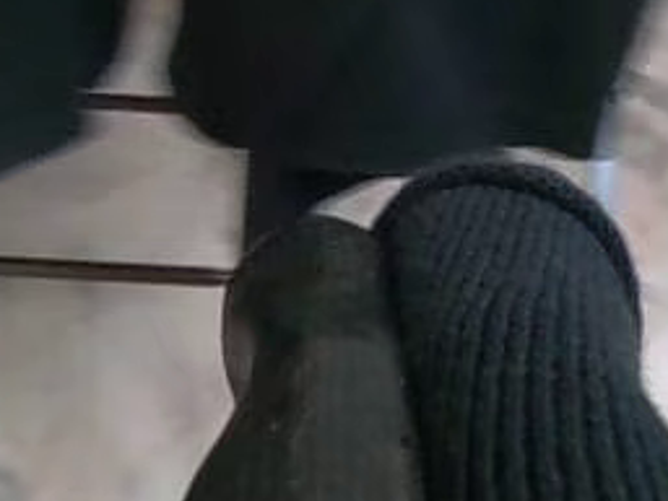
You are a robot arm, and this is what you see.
[request] Depth of the surface at 237,66 from the viewer?
[reply] Estimated at 26.2 cm.
[request] Estimate the true distance between the surface at 370,73 and the surface at 214,29.
[reply] That's roughly 4.1 cm.
[request] Are the camera and the surface at 214,29 separated by more than 60 cm? Write 1 for yes and 0 for no.
[reply] 0
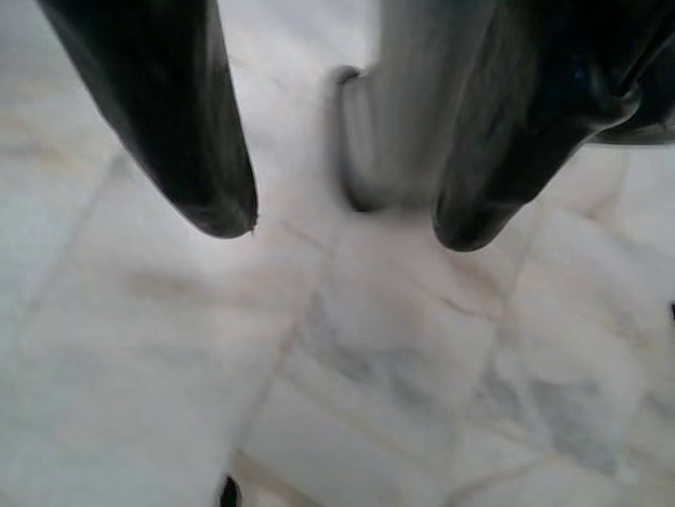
[request] Depth of the surface at 246,296 from the viewer?
[reply] Estimated at 57.9 cm.
[request] Estimate the true distance between the surface at 70,179 and the surface at 142,226.
[reply] That's roughly 10.9 cm.
[request] Are the camera and the surface at 438,496 separated by more than 33 cm? Write 1 for yes and 0 for no.
[reply] 1
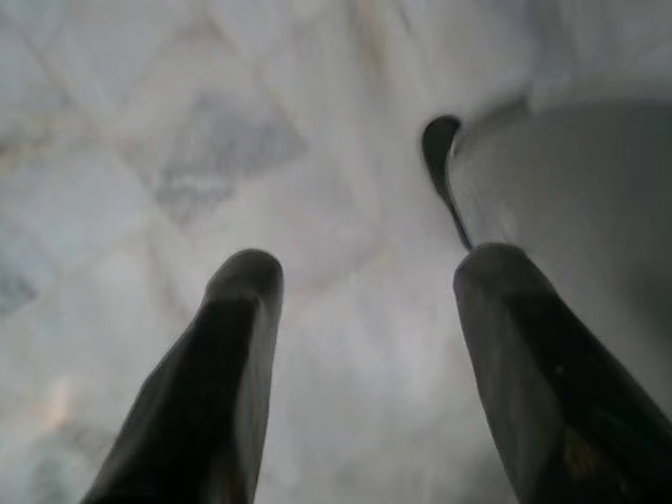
[request] Depth of the surface at 302,165 from the viewer?
[reply] Estimated at 57.8 cm.
[request] Estimate the true distance between the surface at 415,444 and the surface at 68,120.
[reply] That's roughly 69.9 cm.
[request] Are the camera and the surface at 375,234 separated by more than 130 cm? Write 1 for yes and 0 for no.
[reply] 0
